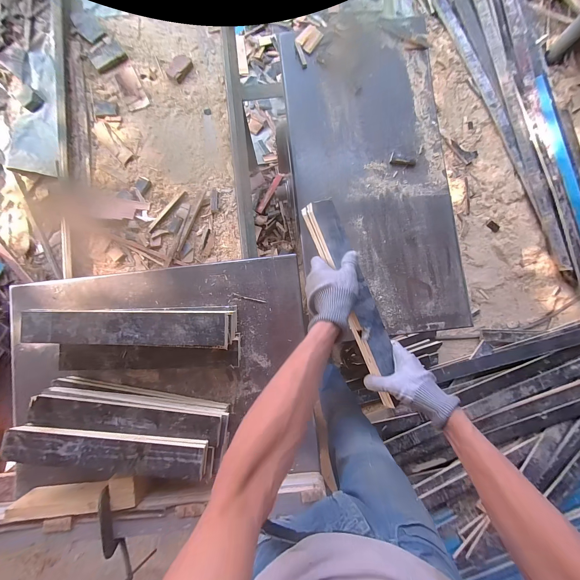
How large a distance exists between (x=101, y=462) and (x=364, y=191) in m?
0.820

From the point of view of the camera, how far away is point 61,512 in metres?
0.537

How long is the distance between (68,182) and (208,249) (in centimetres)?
44.5

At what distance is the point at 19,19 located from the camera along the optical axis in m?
1.542

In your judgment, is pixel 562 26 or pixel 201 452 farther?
pixel 562 26

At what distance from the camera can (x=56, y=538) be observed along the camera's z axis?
1.291 m

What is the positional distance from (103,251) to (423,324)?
0.879 metres

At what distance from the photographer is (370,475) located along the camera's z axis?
0.554m

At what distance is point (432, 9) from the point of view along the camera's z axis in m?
1.392

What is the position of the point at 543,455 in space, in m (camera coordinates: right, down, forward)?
(1.230, 0.805, 1.235)

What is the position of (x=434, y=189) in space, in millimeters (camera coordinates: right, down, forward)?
(361, -252, 635)

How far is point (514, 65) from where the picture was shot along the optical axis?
1.296 meters

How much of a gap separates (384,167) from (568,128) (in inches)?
61.43

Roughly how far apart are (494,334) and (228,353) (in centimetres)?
145.8

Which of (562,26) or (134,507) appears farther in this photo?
(562,26)

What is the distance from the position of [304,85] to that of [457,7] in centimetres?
145.5

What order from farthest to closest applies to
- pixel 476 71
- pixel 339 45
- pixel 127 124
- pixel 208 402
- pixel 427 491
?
pixel 476 71, pixel 427 491, pixel 127 124, pixel 339 45, pixel 208 402

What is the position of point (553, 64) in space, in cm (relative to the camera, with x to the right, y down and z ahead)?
(135.9, -116.4, 131.0)

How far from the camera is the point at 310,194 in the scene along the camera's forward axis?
632 millimetres

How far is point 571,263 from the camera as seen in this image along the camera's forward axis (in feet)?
4.484

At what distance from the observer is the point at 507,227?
1.398 meters

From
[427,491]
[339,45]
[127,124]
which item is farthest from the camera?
[427,491]

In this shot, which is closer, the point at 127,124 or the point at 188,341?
the point at 188,341
